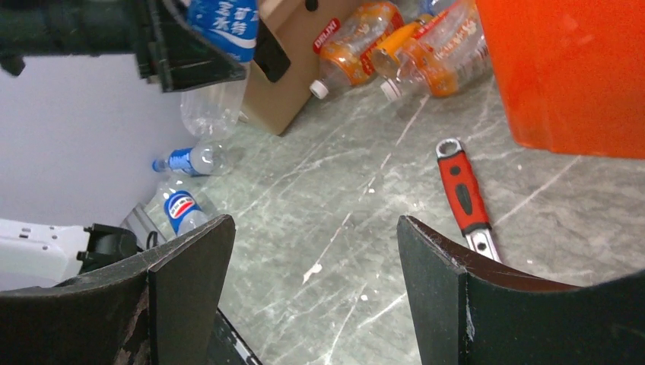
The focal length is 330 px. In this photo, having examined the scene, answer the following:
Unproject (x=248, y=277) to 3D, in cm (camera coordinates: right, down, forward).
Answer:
(-11.6, 14.1, 47.8)

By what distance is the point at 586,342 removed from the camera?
46mm

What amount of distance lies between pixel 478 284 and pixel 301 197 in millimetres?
446

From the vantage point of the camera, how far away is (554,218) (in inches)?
12.50

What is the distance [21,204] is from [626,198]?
3.026ft

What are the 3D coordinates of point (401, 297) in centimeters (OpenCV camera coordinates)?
(7.8, 12.5, 35.3)

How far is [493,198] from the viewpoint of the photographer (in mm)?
359

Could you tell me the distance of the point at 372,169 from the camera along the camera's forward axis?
1.539ft

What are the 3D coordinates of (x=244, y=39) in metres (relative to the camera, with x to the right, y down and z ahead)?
(-0.085, -0.144, 0.334)

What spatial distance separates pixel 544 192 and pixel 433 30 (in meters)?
0.288

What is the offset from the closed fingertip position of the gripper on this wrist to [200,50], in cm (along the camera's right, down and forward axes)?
(-11.6, -14.3, 16.3)

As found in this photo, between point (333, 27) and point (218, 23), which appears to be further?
point (333, 27)

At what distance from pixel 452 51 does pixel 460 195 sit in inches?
8.55

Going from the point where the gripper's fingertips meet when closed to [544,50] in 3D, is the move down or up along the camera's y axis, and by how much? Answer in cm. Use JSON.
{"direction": "up", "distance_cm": 11.8}

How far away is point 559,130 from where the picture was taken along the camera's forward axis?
31.7 centimetres

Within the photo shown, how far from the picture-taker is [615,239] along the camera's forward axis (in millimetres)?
286

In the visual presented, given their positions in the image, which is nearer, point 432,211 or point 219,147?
point 432,211

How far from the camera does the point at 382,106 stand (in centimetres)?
52.8

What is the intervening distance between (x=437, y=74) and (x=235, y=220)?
38.9 centimetres

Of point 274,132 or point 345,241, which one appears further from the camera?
point 274,132

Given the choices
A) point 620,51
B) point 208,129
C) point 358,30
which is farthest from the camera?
point 358,30

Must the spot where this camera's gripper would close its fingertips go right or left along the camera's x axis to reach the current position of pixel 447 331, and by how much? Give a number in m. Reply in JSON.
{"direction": "right", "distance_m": 0.038}

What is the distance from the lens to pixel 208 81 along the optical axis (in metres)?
0.332

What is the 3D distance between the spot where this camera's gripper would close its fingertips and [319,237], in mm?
308

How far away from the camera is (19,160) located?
605 mm

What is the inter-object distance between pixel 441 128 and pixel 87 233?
510 millimetres

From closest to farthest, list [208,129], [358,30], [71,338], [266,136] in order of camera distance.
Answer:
[71,338] < [208,129] < [358,30] < [266,136]
